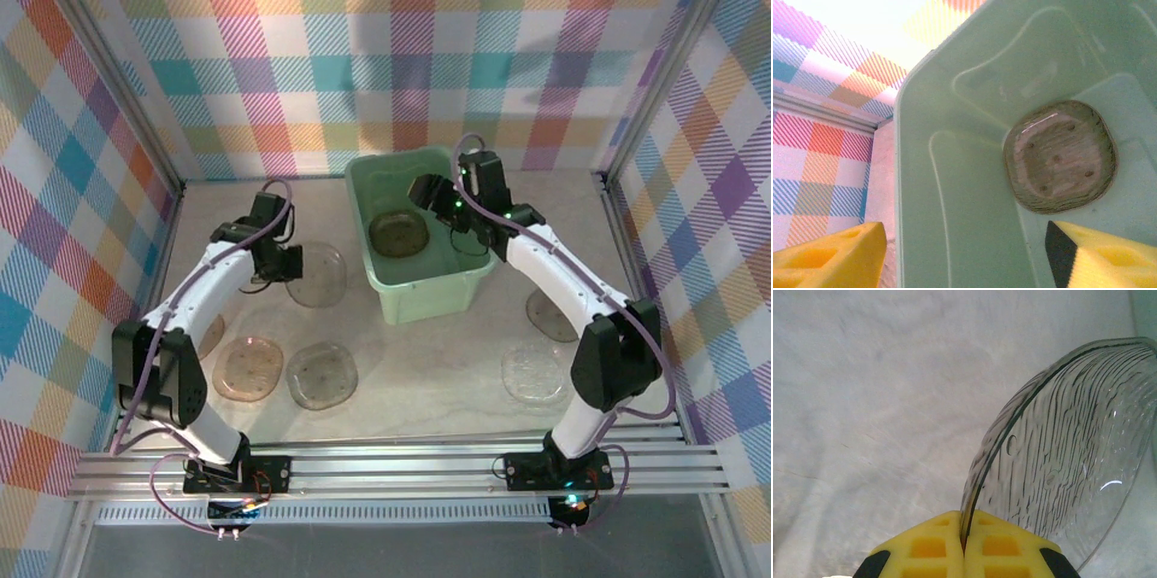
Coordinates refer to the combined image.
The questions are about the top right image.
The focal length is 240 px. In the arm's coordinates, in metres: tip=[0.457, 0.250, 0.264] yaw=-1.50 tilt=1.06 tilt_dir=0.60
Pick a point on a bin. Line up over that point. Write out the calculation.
Bin: pixel (947, 198)
Spot straight below the gripper: (1113, 237)
Gap right in the image ≈ -0.127 m
Gap up in the image ≈ 0.044 m
Image right, in the arm's axes = (cos(yaw), sin(yaw)) = (cos(-1.50), sin(-1.50)) = (0.071, -0.997)
Image up, in the arm's axes = (-sin(yaw), cos(yaw)) = (0.997, 0.071)
Move = gap right × image right + gap up × image up = -0.127 × (0.071, -0.997) + 0.044 × (0.997, 0.071) = (0.035, 0.130) m
New position = tip + move = (0.457, 0.250) + (0.035, 0.130) = (0.492, 0.380) m
Length of the move = √(0.035² + 0.130²) = 0.135 m
Lined up before the move (within 0.02 m)? 0.135 ≥ 0.02, so no
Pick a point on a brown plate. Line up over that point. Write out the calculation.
Brown plate: pixel (1060, 157)
Spot straight below the gripper: (1113, 237)
Gap right in the image ≈ -0.040 m
Gap up in the image ≈ 0.103 m
Image right, in the arm's axes = (cos(yaw), sin(yaw)) = (cos(-1.50), sin(-1.50)) = (0.071, -0.997)
Image up, in the arm's axes = (-sin(yaw), cos(yaw)) = (0.997, 0.071)
Move = gap right × image right + gap up × image up = -0.040 × (0.071, -0.997) + 0.103 × (0.997, 0.071) = (0.100, 0.047) m
New position = tip + move = (0.457, 0.250) + (0.100, 0.047) = (0.557, 0.297) m
Length of the move = √(0.100² + 0.047²) = 0.110 m
Lined up before the move (within 0.02 m)? 0.110 ≥ 0.02, so no
